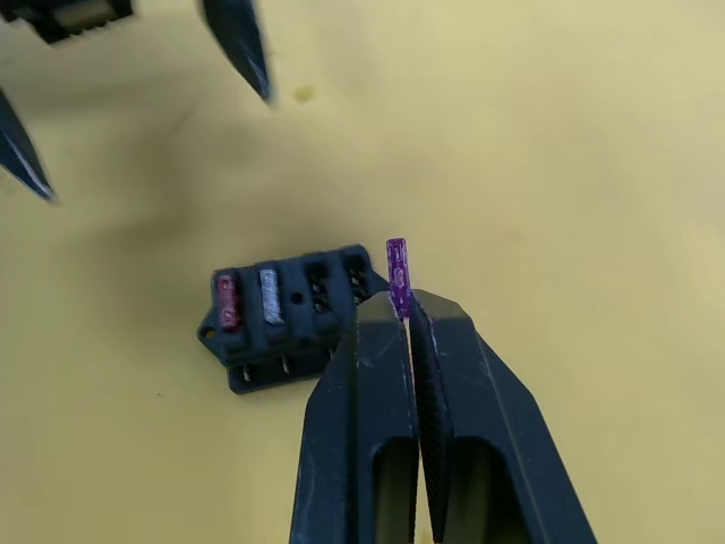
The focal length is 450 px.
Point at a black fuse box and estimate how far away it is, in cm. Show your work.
Position in the image: (278, 317)
Endpoints: (284, 260), (304, 377)
Size in pixels = sqrt((304 - 284)**2 + (377 - 260)**2) = 119 px
Actual size ~ 4.5 cm
Depth = focal length * actual size / size in pixels = 450 * 4.5 / 119 = 17.0 cm
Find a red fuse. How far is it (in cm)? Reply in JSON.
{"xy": [228, 295], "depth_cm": 15.6}
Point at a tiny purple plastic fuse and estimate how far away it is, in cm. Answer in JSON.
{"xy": [397, 246], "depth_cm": 12.7}
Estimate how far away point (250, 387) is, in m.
0.168
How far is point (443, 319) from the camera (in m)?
0.079
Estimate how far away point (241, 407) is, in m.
0.173
